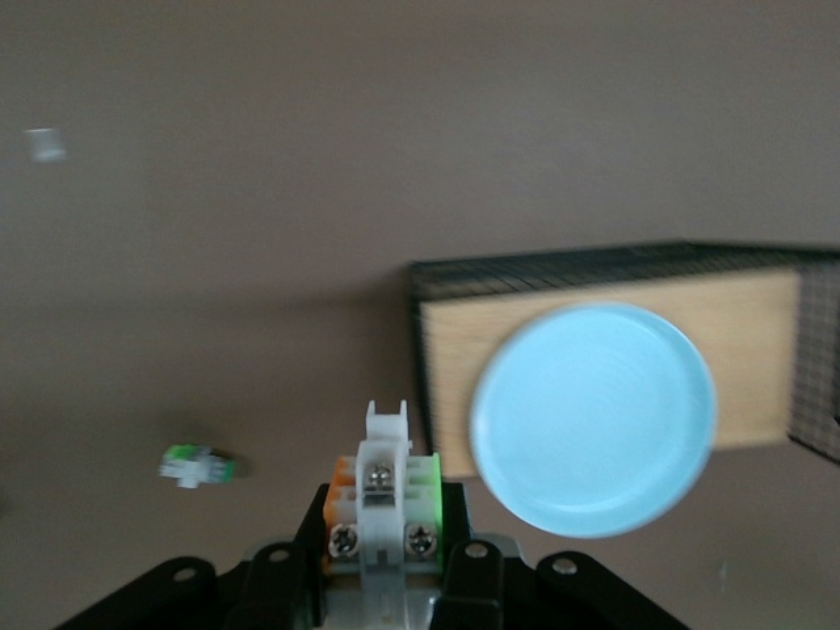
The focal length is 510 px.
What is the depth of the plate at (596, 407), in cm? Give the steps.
Real span ≈ 18.9 cm
Opposite edges: (471, 420), (714, 420)
Span in pixels = 714 - 471 = 243 px
Distance = focal length × real span / span in pixels = 510 × 18.9 / 243 = 39.7 cm
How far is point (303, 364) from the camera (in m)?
0.535
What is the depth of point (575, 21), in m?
0.480
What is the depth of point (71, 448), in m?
0.540
